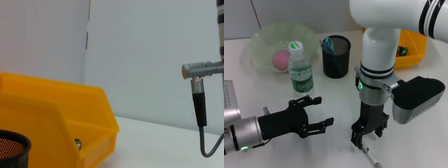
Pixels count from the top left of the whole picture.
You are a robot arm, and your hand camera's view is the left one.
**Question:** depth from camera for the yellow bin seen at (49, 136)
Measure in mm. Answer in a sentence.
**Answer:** Measured from the camera, the yellow bin seen at (49, 136) is 406 millimeters away.

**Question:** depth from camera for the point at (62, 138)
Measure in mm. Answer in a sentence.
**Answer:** Measured from the camera, the point at (62, 138) is 399 millimeters away.

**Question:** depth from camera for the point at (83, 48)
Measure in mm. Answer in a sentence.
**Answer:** Measured from the camera, the point at (83, 48) is 860 millimeters away.

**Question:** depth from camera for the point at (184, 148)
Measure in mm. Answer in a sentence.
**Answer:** Measured from the camera, the point at (184, 148) is 647 millimeters away.

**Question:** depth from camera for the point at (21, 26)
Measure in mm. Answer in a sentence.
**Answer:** Measured from the camera, the point at (21, 26) is 613 millimeters away.

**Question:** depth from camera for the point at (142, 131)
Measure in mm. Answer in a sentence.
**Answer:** Measured from the camera, the point at (142, 131) is 744 millimeters away.

